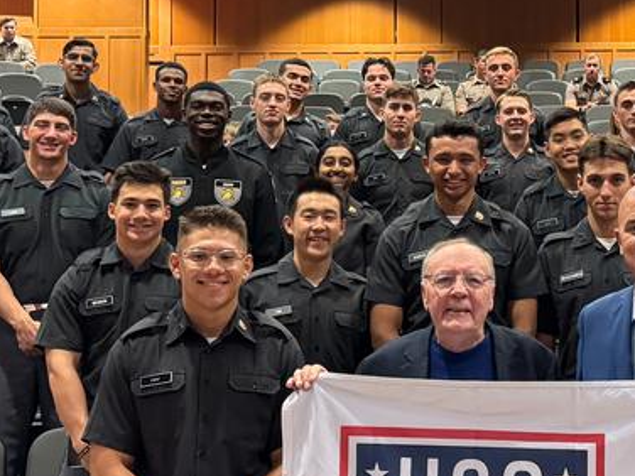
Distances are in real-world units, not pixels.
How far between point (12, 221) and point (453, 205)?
1.61 meters

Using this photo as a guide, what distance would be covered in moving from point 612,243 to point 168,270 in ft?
4.76

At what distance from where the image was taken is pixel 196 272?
98.6 inches

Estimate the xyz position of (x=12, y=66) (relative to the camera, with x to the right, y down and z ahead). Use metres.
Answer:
(-2.93, -1.65, 11.30)

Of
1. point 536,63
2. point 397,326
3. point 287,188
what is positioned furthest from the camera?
point 536,63

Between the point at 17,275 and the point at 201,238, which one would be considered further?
the point at 17,275

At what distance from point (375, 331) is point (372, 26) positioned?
12672mm

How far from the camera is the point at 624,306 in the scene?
236 centimetres

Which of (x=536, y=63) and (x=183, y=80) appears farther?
(x=536, y=63)

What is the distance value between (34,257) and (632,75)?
10.3 m

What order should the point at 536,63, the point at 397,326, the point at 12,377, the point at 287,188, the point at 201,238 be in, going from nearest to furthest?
the point at 201,238 → the point at 397,326 → the point at 12,377 → the point at 287,188 → the point at 536,63

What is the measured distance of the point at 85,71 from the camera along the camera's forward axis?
5.99m

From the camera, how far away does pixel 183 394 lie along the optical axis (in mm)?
2507

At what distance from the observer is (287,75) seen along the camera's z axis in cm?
607

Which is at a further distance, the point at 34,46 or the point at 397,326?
the point at 34,46

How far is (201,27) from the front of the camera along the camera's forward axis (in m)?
16.0

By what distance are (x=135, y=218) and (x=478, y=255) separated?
4.35 ft

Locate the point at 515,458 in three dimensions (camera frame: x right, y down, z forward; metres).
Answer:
(0.42, 0.47, 2.28)

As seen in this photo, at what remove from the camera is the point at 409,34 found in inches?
612

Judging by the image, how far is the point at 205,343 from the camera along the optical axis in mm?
2551

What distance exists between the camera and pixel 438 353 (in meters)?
2.51

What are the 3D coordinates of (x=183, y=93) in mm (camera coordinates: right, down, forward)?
(-662, -723, 5716)

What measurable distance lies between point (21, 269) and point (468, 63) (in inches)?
435
